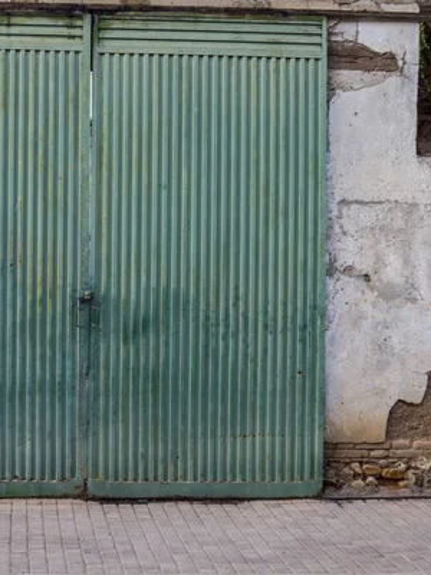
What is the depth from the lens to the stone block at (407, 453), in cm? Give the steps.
Edge pixels: (388, 454), (422, 453)
Actual size across the view: about 23.1 cm
Size in the image = sqrt((422 - 388)^2 + (454 - 453)^2) = 34 px
Focal length: about 1000 px
Distance = focal length * actual size / size in the image = 1000 * 23.1 / 34 = 679.4 cm
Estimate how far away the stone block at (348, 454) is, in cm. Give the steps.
Edge pixels: (327, 455), (368, 455)
Actual size across the view: about 28.2 cm
Size in the image = 368 - 327 = 41 px
Distance = focal length * actual size / size in the image = 1000 * 28.2 / 41 = 687.8 cm
